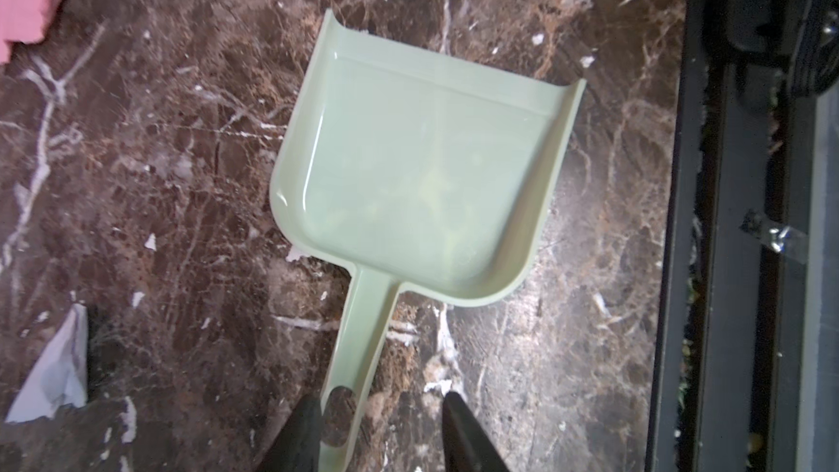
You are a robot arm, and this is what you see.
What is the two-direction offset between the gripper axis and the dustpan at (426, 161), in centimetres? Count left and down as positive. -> [-2.6, -4.1]
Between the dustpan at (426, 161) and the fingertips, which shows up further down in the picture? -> the fingertips
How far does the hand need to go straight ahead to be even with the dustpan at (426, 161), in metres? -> 0.100
